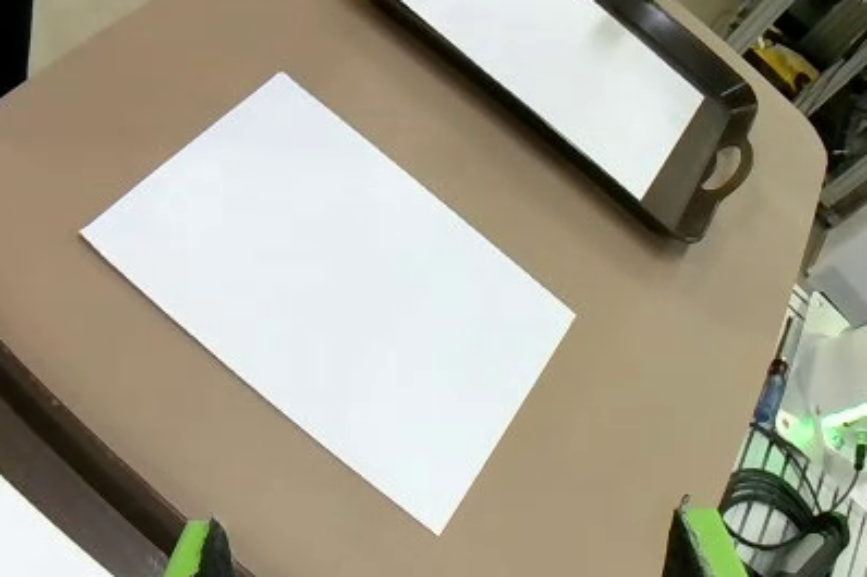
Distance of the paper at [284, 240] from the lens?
About 0.527 meters.
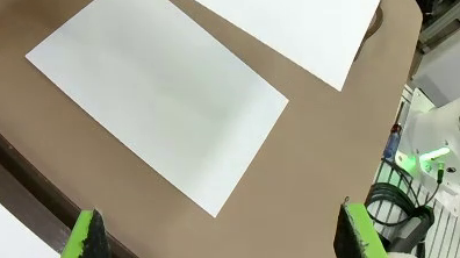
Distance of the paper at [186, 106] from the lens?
About 0.529 meters.
